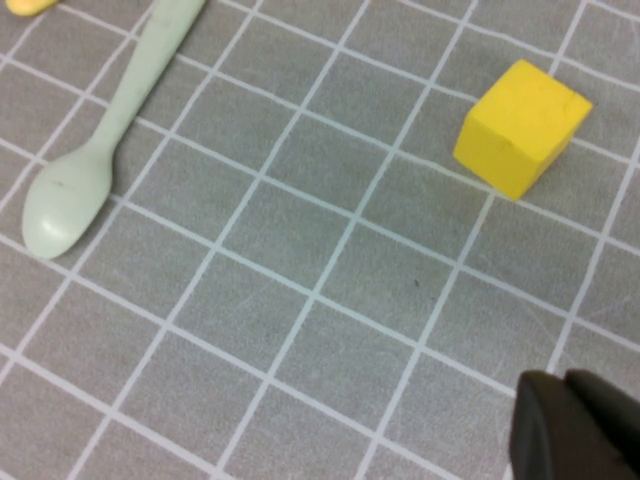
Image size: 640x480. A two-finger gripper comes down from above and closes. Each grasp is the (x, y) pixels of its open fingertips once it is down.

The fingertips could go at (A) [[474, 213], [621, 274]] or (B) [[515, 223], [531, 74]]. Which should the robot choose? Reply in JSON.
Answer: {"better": "B", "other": "misses"}

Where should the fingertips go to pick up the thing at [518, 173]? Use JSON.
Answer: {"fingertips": [[458, 107], [569, 183]]}

